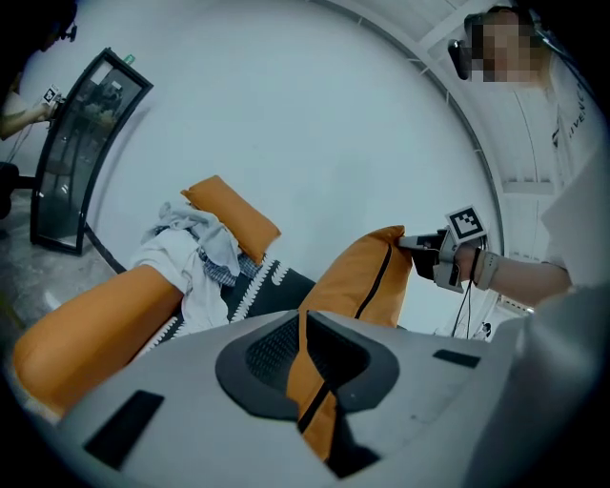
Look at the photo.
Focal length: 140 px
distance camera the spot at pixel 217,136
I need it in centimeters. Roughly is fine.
50 centimeters

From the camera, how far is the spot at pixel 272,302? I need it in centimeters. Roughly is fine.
54 centimeters

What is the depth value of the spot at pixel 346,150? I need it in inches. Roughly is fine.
25 inches

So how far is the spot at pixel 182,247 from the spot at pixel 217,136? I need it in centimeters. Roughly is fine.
53 centimeters

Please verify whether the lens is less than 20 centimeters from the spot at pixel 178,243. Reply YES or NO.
NO

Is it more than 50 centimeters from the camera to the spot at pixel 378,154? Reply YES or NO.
YES

